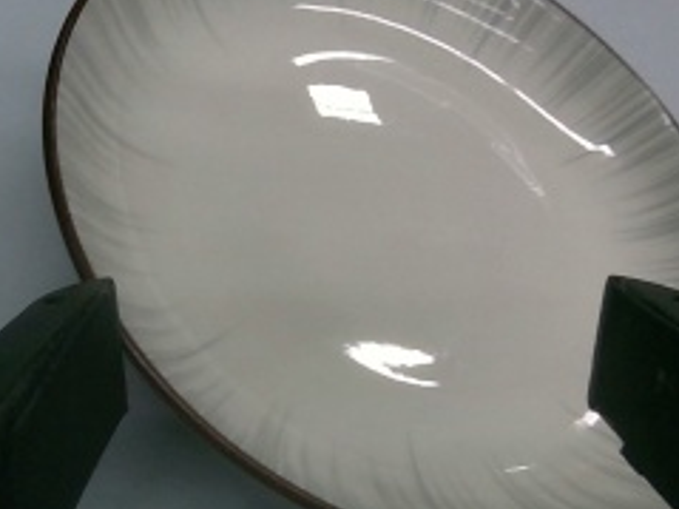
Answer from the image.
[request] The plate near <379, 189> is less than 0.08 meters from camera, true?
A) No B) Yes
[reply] A)
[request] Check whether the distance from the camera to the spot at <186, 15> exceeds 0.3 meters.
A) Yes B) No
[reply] B)
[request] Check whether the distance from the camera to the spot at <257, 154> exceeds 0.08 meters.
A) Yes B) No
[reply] A)
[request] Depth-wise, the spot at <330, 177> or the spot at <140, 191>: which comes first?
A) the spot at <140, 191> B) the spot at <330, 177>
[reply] A)
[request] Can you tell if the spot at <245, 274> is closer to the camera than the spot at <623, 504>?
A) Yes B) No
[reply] B)
